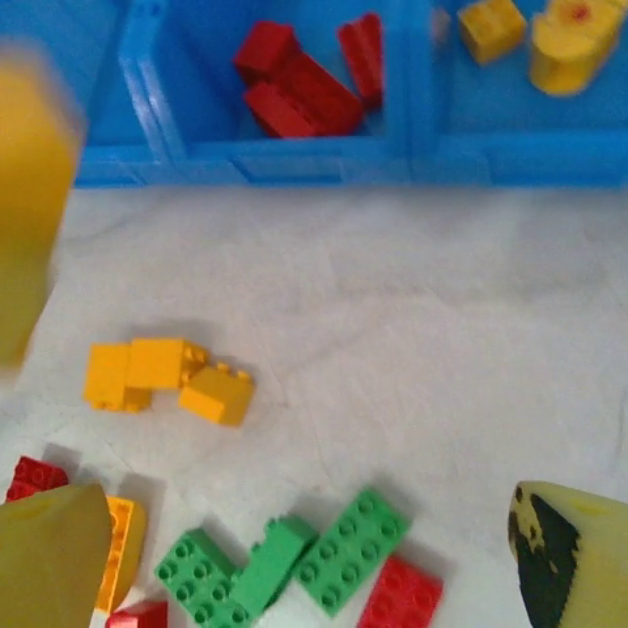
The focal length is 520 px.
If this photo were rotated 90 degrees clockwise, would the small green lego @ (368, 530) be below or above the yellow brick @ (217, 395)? below
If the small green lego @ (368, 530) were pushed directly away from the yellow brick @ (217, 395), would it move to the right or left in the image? right
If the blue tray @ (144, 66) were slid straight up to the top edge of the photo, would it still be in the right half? no
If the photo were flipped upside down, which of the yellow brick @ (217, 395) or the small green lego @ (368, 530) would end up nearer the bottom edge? the yellow brick
